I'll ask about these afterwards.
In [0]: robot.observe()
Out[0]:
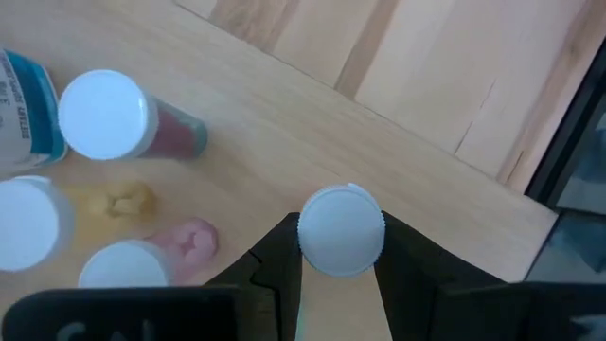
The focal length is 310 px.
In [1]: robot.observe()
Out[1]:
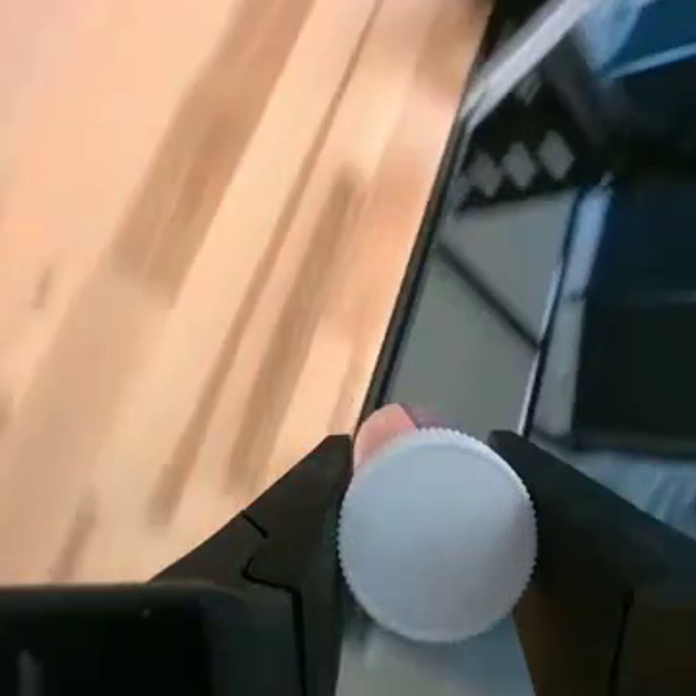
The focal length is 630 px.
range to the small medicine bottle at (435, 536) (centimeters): 7.8
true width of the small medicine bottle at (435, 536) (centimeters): 2.5
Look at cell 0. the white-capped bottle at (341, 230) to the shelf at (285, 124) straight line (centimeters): 7.4
